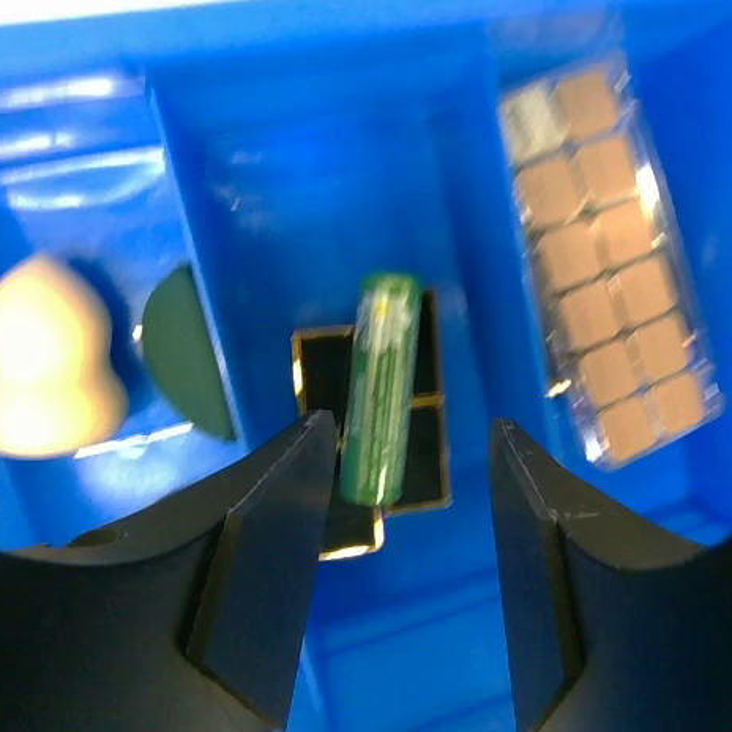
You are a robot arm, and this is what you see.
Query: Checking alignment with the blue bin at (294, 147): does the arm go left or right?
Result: The side of the gripper that the blue bin at (294, 147) is on is the left.
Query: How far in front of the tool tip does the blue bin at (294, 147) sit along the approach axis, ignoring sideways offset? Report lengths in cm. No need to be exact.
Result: In the pointing direction, the distance still to close between the jaws and the blue bin at (294, 147) is 10 cm.
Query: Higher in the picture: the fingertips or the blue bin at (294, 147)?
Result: The blue bin at (294, 147) is higher in the picture.
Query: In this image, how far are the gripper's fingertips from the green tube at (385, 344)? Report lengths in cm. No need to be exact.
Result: Measured from the fingertips, the green tube at (385, 344) is 5 cm away.
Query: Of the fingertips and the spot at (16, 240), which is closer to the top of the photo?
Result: The spot at (16, 240) is nearer the top of the photo than the fingertips.
